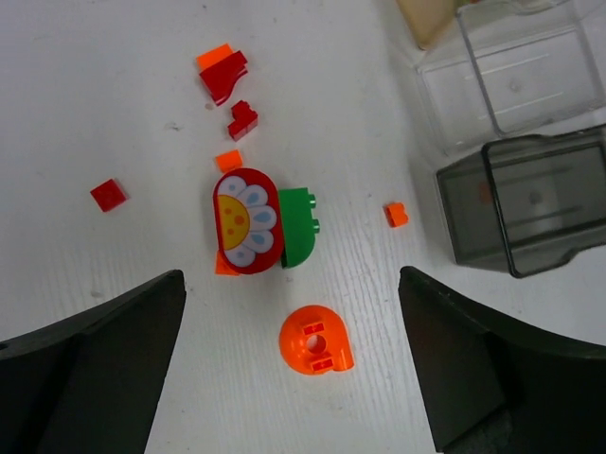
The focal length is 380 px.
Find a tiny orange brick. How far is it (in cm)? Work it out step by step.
Pixel: (397, 215)
Opposite edges: (392, 203), (400, 226)
Size in pixels = √((400 − 392)² + (226 − 203)²) = 24 px
Actual size ≈ 1.7 cm
Distance from the camera = focal length × actual size / size in pixels = 380 × 1.7 / 24 = 26.9 cm
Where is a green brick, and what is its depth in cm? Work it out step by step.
Pixel: (298, 227)
Opposite edges: (298, 188), (301, 263)
Size in pixels = √((301 − 298)² + (263 − 188)²) = 75 px
Actual size ≈ 4.5 cm
Distance from the camera = focal length × actual size / size in pixels = 380 × 4.5 / 75 = 22.8 cm
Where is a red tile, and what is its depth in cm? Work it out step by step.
Pixel: (108, 195)
Opposite edges: (97, 202), (122, 187)
Size in pixels = √((122 − 97)² + (202 − 187)²) = 29 px
Actual size ≈ 1.8 cm
Distance from the camera = focal length × actual size / size in pixels = 380 × 1.8 / 29 = 23.6 cm
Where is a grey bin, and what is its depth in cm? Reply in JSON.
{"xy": [530, 203], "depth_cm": 28.6}
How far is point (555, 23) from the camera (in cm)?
29.7
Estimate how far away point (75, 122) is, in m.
0.241
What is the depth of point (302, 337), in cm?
24.5
